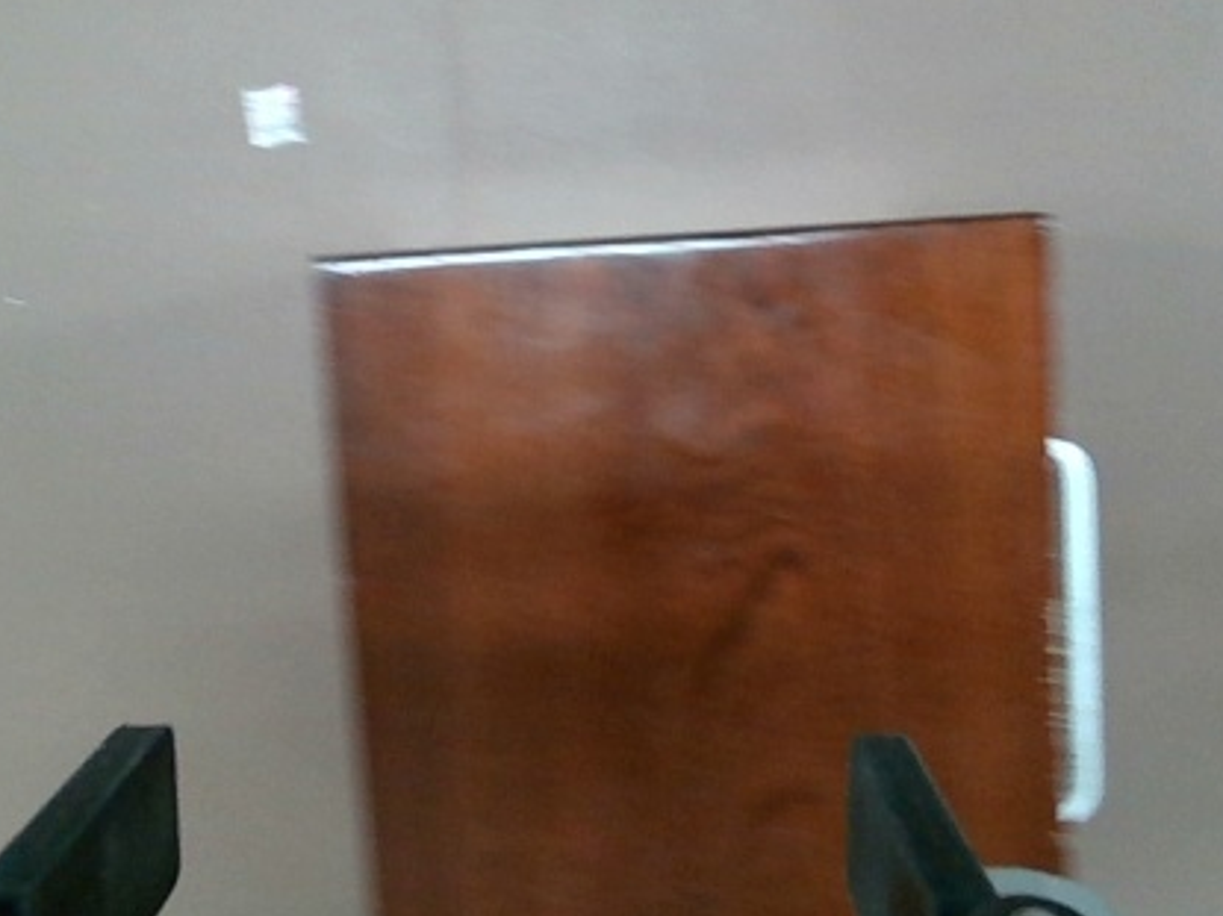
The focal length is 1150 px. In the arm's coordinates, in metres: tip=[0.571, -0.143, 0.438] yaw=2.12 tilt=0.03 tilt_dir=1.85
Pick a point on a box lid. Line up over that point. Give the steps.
Box lid: at (696, 614)
Going straight down, the gripper lands at: (540, 444)
Offset right in the picture ≈ 0.053 m
Offset up in the picture ≈ -0.063 m
Picture right, in the arm's axes = (cos(yaw), sin(yaw)) = (cos(2.12), sin(2.12)) = (-0.522, 0.853)
Picture up, in the arm's axes = (-sin(yaw), cos(yaw)) = (-0.853, -0.522)
Move = offset right × picture right + offset up × picture up = 0.053 × (-0.522, 0.853) + (-0.063) × (-0.853, -0.522) = (0.026, 0.078) m
Goal = tip + move = (0.571, -0.143) + (0.026, 0.078) = (0.597, -0.065) m
Length of the move = √(0.026² + 0.078²) = 0.082 m
Lined up before moving (within 0.02 m)? 0.082 ≥ 0.02, so no
